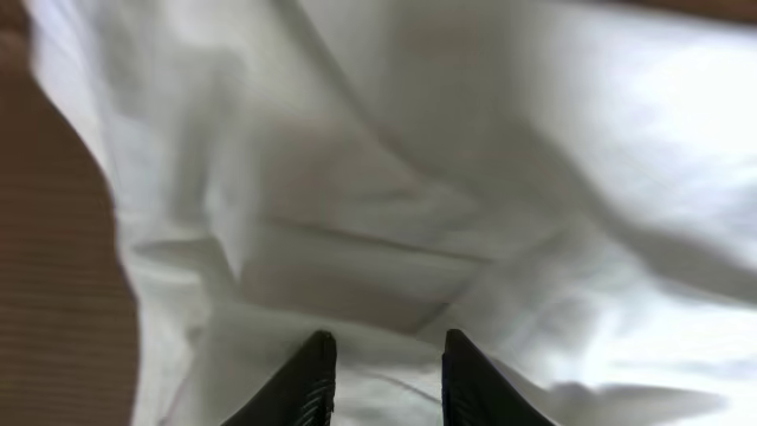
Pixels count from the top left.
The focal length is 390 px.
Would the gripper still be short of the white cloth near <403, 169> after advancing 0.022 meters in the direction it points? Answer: yes
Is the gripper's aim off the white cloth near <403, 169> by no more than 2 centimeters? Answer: no
